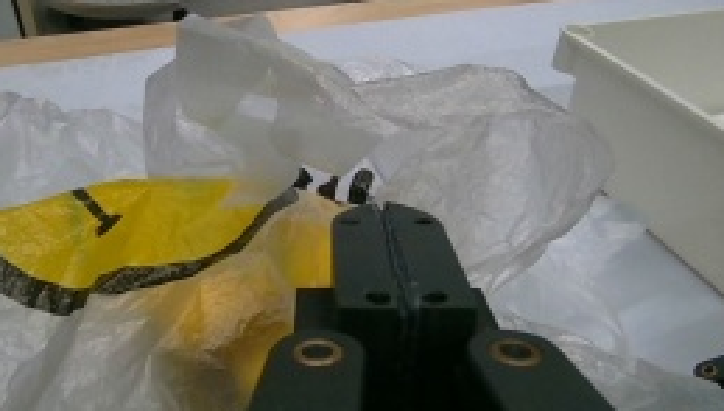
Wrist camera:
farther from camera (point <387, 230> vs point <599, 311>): point <599, 311>
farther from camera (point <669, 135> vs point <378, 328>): point <669, 135>
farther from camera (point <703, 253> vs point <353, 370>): point <703, 253>
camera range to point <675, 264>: 0.333 m
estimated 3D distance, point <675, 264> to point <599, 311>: 0.070 m
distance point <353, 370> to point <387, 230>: 0.041 m
